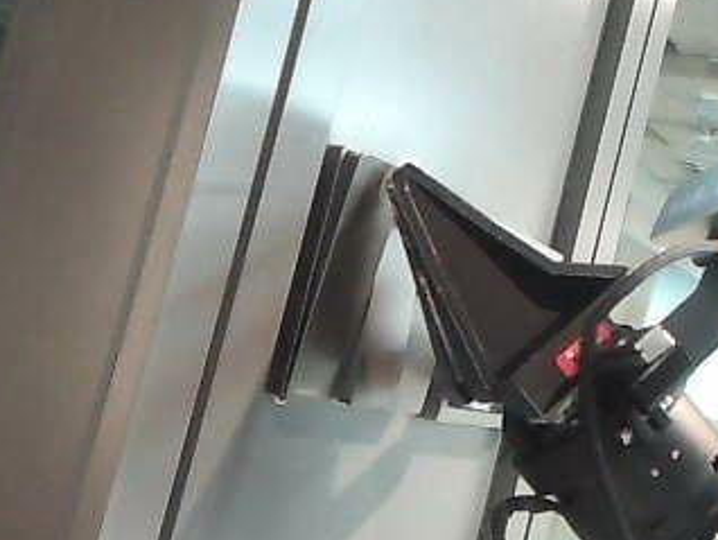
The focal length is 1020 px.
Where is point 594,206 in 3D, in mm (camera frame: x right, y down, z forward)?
(120, -33, 515)

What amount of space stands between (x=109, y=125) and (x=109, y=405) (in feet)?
0.237

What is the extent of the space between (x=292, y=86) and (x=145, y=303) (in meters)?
0.080

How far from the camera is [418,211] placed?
33.4cm

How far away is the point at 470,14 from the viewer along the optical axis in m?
0.411

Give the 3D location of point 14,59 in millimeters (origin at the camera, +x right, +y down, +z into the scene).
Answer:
(-88, -54, 279)

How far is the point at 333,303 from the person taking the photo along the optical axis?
1.127 ft

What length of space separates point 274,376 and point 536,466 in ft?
0.292

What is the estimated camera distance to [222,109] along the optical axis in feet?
0.918

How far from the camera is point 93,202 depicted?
274 mm

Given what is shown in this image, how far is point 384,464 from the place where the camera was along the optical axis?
407 mm

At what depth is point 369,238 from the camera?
355 mm

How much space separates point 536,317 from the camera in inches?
12.84

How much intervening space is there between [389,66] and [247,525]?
0.539 ft

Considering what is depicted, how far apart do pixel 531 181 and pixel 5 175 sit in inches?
10.56

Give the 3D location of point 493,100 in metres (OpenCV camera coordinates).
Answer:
(0.057, -0.073, 0.436)

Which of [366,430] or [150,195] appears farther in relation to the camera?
[366,430]

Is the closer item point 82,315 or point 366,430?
point 82,315

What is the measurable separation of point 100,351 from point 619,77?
33.8 centimetres

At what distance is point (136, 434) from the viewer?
272 mm
